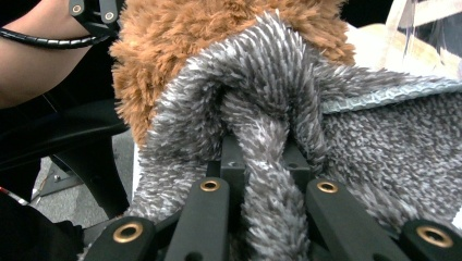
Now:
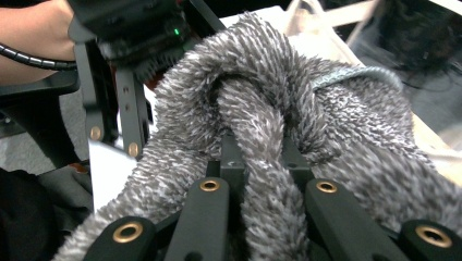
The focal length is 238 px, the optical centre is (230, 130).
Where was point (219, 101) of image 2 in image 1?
moved
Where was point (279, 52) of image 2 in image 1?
moved
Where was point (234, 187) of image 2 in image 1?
moved
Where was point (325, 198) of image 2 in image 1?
on the gripper
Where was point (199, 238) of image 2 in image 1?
on the gripper
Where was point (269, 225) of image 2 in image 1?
moved
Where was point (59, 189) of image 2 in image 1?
hidden
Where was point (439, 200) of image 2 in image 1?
out of view
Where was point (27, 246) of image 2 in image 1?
out of view
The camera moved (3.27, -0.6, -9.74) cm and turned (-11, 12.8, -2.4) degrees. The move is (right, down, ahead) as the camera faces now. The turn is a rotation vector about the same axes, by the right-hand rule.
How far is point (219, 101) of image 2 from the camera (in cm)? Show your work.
In image 1: it moved, so can't triangulate
Depth ≈ 8.8 cm
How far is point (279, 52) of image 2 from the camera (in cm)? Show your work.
In image 1: it moved, so can't triangulate
Depth ≈ 8.5 cm
